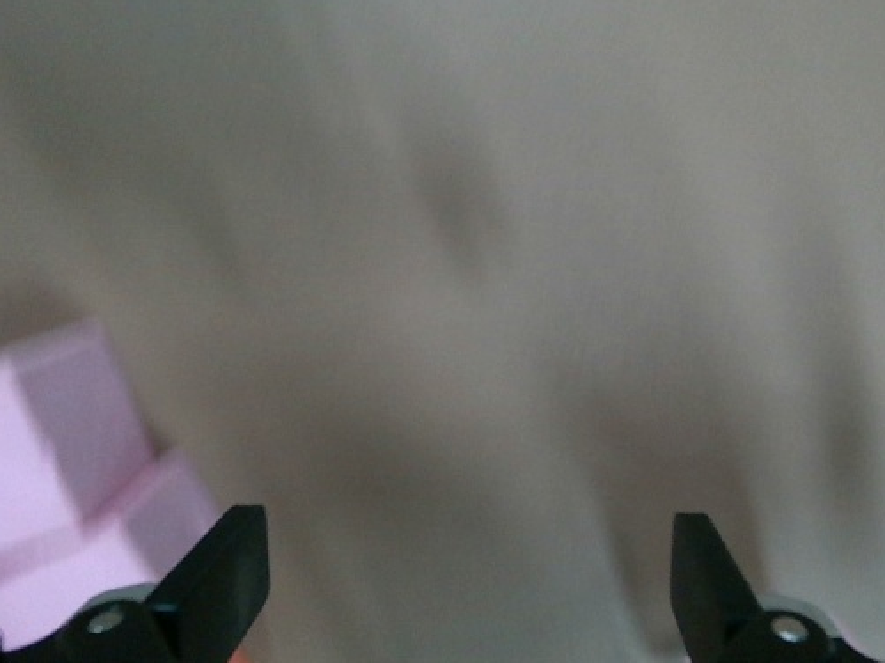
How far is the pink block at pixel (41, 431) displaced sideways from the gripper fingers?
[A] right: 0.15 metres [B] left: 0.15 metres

B

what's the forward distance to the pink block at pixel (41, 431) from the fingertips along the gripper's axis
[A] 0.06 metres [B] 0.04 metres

A

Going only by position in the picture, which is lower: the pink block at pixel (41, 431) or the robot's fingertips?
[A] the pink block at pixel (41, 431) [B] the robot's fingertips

B

